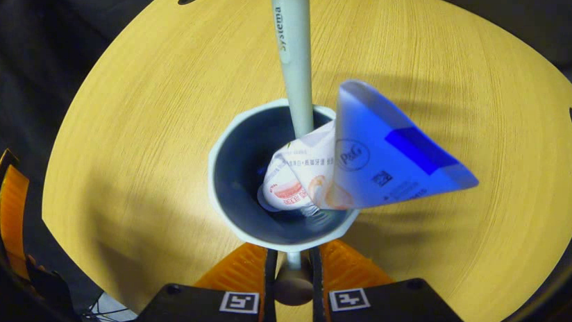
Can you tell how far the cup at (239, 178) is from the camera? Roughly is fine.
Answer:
I'd estimate 13 centimetres.
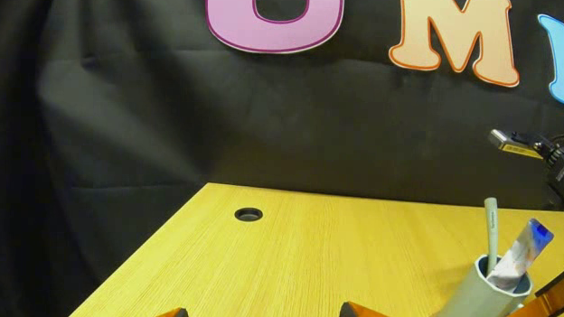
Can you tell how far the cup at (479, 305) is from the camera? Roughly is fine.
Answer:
I'd estimate 21 centimetres.
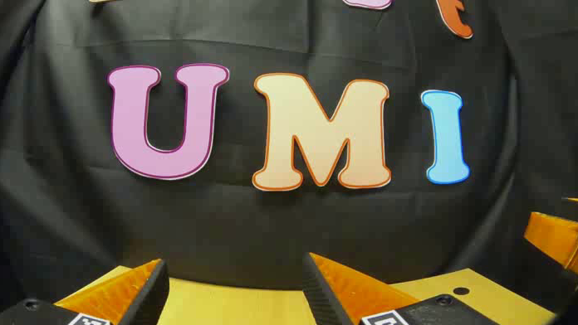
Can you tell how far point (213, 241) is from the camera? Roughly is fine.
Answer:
I'd estimate 63 centimetres.
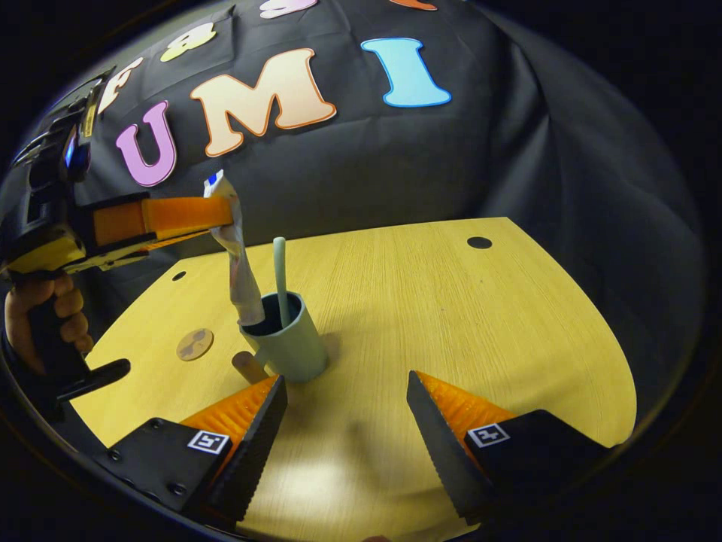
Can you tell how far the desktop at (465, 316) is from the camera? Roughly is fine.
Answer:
I'd estimate 31 centimetres.
